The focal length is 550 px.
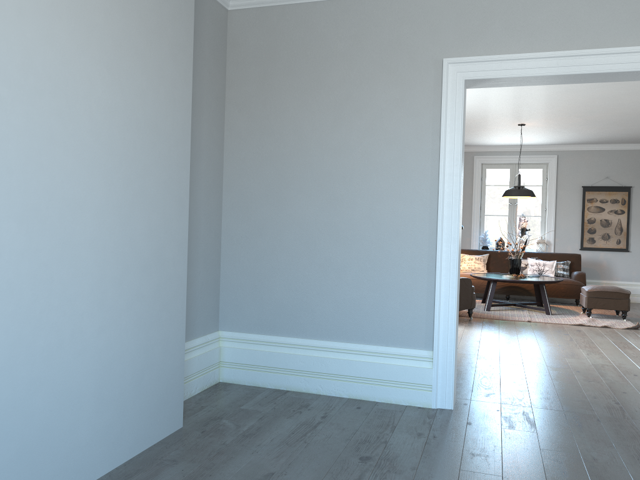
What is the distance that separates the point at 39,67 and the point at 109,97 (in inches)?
15.1

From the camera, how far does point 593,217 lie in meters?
9.76

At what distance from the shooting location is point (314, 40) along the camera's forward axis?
3767mm

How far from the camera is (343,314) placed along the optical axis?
12.2ft

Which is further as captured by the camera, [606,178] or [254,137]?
[606,178]

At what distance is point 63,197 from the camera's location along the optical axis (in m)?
2.15

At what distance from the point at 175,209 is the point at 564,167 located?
8781 mm

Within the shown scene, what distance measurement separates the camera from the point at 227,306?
13.0ft

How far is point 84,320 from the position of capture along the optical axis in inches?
90.0

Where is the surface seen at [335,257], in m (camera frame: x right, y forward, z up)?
(0.11, 3.73, -0.14)

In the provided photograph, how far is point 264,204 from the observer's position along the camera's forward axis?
12.7 feet

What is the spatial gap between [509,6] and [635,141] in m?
7.23

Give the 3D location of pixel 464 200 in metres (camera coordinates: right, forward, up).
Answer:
(2.73, 10.46, 0.67)

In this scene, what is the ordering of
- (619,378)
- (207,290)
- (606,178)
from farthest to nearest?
(606,178) → (619,378) → (207,290)

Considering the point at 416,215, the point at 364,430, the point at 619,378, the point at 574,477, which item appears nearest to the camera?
the point at 574,477

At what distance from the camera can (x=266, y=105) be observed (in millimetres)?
3877

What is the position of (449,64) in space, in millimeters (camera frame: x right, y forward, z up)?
(812, 3471, 1075)

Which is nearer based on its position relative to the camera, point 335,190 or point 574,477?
point 574,477

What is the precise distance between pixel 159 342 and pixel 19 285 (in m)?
0.95

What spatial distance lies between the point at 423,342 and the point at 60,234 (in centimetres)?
229

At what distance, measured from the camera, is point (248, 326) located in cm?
392

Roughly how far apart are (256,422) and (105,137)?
69.3 inches
